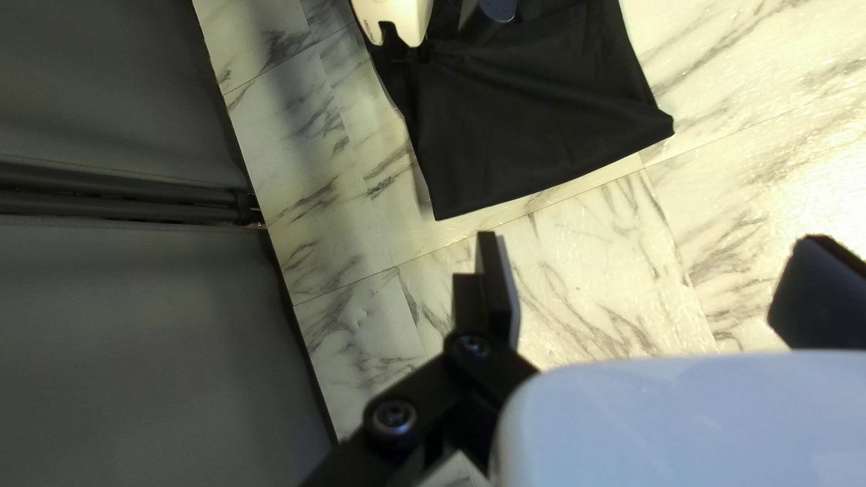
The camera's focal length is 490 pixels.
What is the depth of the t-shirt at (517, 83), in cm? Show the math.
Real size: about 25.9 cm
Edge pixels: (407, 128), (629, 39)
Apparent size = sqrt((629 - 407)^2 + (128 - 39)^2) = 239 px
Depth = focal length * real size / apparent size = 490 * 25.9 / 239 = 53.1 cm
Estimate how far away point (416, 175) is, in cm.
59.8
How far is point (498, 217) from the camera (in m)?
0.568
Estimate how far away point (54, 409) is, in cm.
36.7
